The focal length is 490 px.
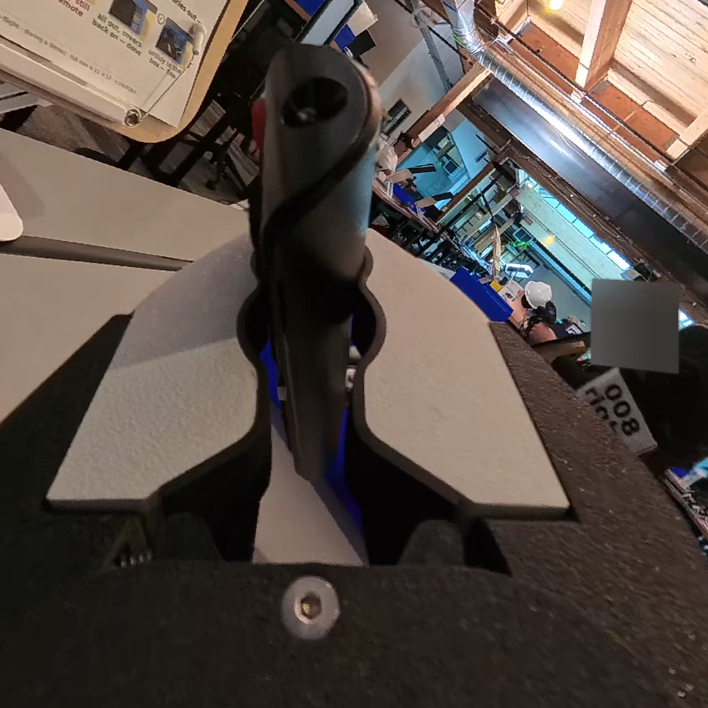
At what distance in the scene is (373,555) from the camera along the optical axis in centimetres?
44.9

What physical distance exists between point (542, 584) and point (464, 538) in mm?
10

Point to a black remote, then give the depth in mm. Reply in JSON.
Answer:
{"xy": [313, 187], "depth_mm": 76}

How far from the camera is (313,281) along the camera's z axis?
9.3cm

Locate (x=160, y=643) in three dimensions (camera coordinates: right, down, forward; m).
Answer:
(-0.019, 0.026, 0.051)

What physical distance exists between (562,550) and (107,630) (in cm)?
5.1

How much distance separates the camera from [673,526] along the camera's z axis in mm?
70

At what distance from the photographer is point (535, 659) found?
0.054 m

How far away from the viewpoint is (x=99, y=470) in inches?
2.65

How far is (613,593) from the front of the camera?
0.209ft

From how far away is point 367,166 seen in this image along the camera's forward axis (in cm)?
7.8

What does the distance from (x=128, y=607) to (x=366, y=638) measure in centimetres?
2.4

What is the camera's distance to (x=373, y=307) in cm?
9.9

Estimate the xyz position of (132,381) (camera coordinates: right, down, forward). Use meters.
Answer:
(-0.037, 0.003, 0.079)
